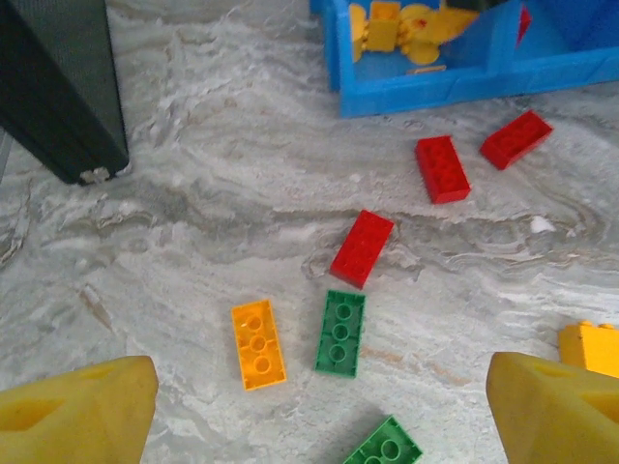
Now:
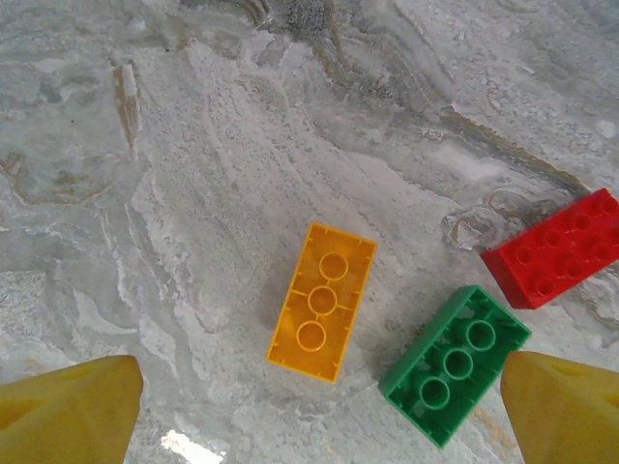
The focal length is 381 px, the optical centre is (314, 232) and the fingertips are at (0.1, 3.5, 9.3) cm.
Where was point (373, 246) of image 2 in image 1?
[268, 301]
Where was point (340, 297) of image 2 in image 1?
[266, 336]
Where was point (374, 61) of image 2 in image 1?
[222, 210]
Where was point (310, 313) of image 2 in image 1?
[255, 353]
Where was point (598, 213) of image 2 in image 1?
[365, 221]
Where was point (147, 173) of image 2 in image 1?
[128, 338]
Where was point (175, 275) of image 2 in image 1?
[174, 384]
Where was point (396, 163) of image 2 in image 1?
[261, 254]
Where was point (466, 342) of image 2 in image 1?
[339, 319]
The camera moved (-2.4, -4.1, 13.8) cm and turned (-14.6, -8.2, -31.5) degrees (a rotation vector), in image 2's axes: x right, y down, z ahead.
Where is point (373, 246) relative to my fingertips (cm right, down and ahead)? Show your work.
Match in image 1: (268, 301)
Lens distortion: small
Without the rotation = (268, 301) rotated by (14.6, 8.2, 31.5) degrees = (318, 189)
Parallax in y = 189 − 246 = -57 px
Pixels from centre = 189 − 232 = -43 px
Depth = (focal length × move down − pixels from centre × move ahead) ÷ parallax = (381 × (-4.1) − (-43) × 13.8) ÷ (-57) = (-1562.1 − (-593.4)) ÷ (-57) = -968.7 ÷ (-57) = 17.0 cm
Right of the camera = (x − centre x) × depth ÷ focal length = (373 − 314) × 17.0 ÷ 381 = 2.6 cm
Down from the camera = (y − centre y) × depth ÷ focal length = (246 − 232) × 17.0 ÷ 381 = 0.6 cm
From the fingertips = (right, down, depth) − fingertips = (2.6, 0.6, 17.0) − (0.1, 3.5, 9.3) = (2.5, -2.9, 7.7) cm
Between the fingers? no
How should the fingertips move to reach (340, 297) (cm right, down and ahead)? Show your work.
Match in image 1: (266, 336)
Lens distortion: small
Without the rotation = (266, 336) rotated by (14.6, 8.2, 31.5) degrees = (299, 216)
Parallax in y = 216 − 297 = -81 px
Pixels from centre = 216 − 232 = -16 px
Depth = (focal length × move down − pixels from centre × move ahead) ÷ parallax = (381 × (-4.1) − (-16) × 13.8) ÷ (-81) = (-1562.1 − (-220.8)) ÷ (-81) = -1341.3 ÷ (-81) = 16.6 cm
Right of the camera = (x − centre x) × depth ÷ focal length = (340 − 314) × 16.6 ÷ 381 = 1.1 cm
Down from the camera = (y − centre y) × depth ÷ focal length = (297 − 232) × 16.6 ÷ 381 = 2.8 cm
From the fingertips = (right, down, depth) − fingertips = (1.1, 2.8, 16.6) − (0.1, 3.5, 9.3) = (1.0, -0.7, 7.3) cm
Between the fingers? no
